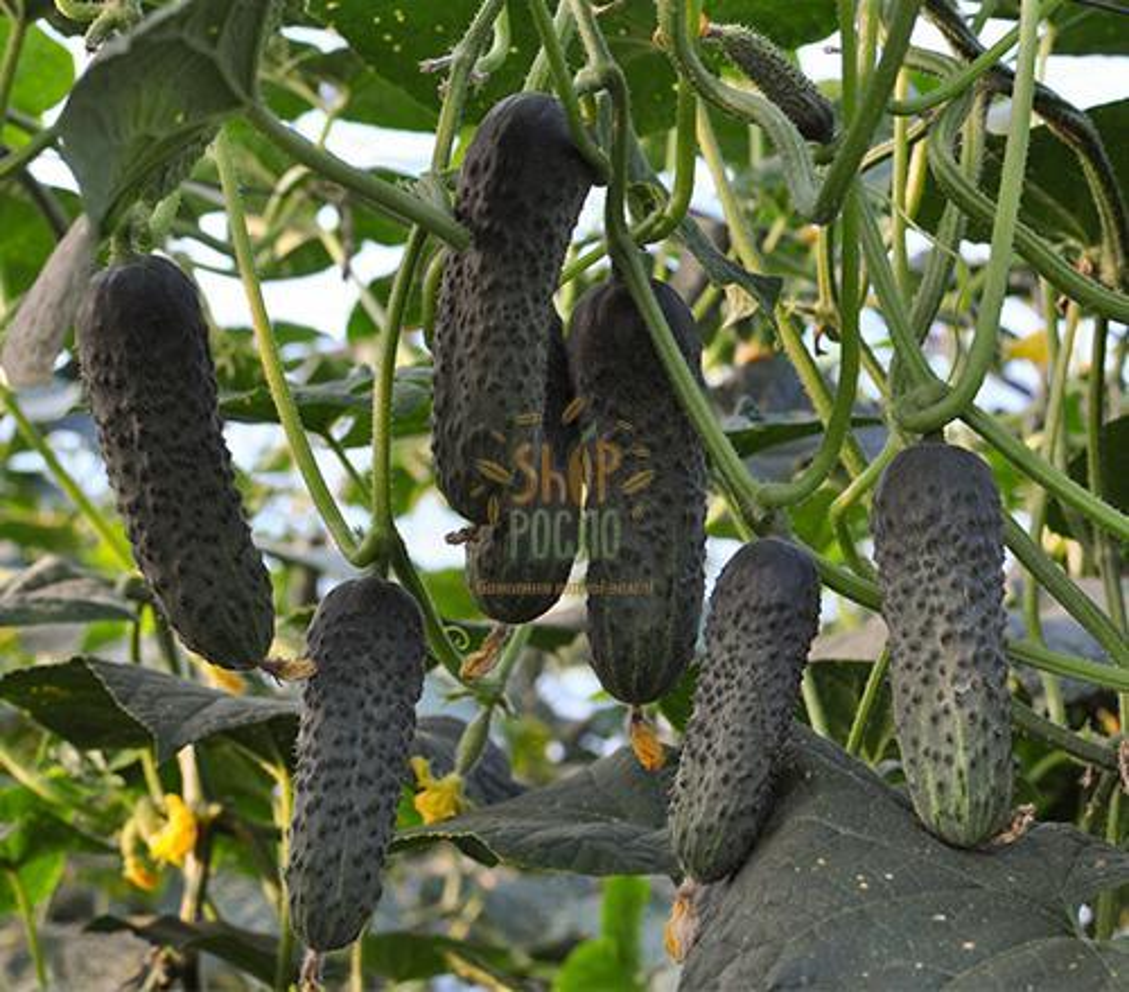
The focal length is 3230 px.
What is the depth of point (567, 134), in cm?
84.5
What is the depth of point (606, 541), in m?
0.862
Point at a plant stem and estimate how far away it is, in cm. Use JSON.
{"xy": [274, 355], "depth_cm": 91.4}
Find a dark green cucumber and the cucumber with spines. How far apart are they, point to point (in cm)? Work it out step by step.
Dark green cucumber: at (504, 297), depth ≈ 82.6 cm
Cucumber with spines: at (172, 459), depth ≈ 81.9 cm
Difference in the image plane ≈ 9.4 cm
Depth difference = 82.6 - 81.9 = 0.7 cm
Straight-line distance = sqrt(difference in the image plane^2 + depth difference^2) = sqrt(9.4^2 + 0.7^2) = 9.4 cm
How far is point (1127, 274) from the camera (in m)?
1.102
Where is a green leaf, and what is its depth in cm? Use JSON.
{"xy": [572, 823], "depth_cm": 97.6}
